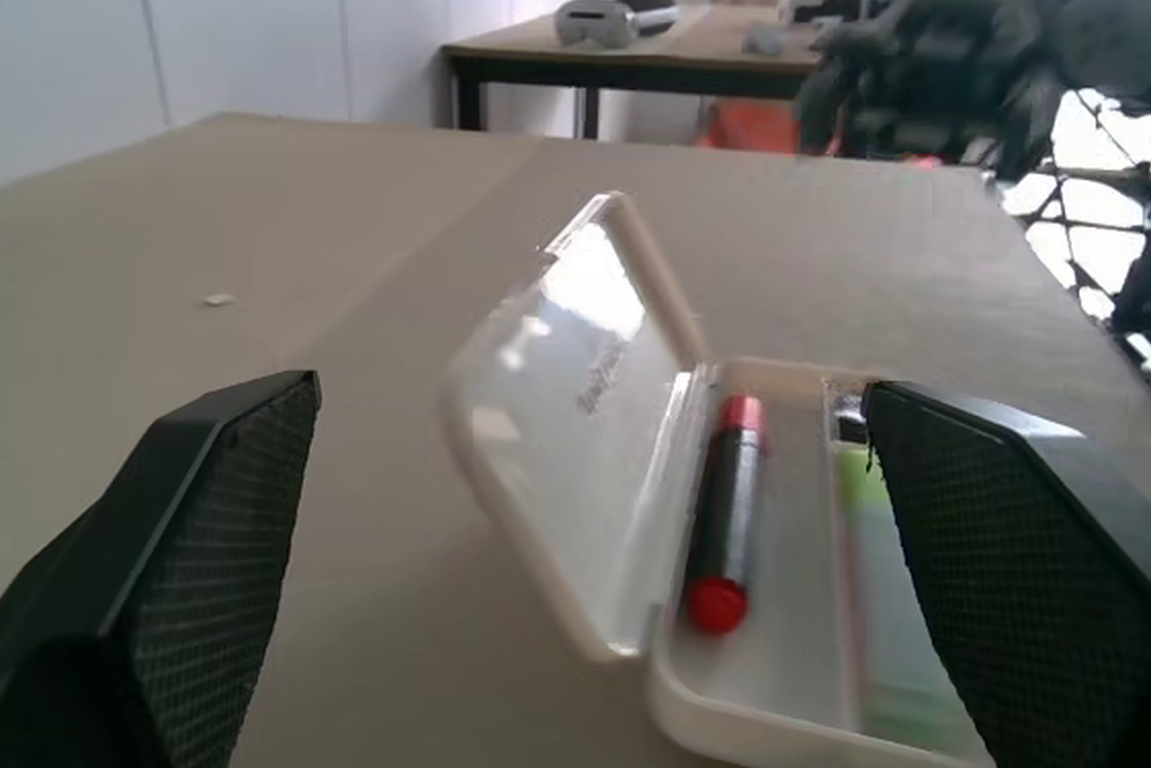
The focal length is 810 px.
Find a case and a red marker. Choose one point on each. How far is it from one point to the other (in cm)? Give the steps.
Case: at (586, 390), depth ≈ 23.8 cm
Red marker: at (717, 570), depth ≈ 23.2 cm
Difference in the image plane ≈ 6.4 cm
Depth difference = 23.8 − 23.2 = 0.6 cm
Total distance = √(difference in the image plane² + depth difference²) = √(6.4² + 0.6²) = 6.4 cm
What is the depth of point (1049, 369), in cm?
39.7
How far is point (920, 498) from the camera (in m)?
0.089
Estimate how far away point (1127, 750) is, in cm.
6.0
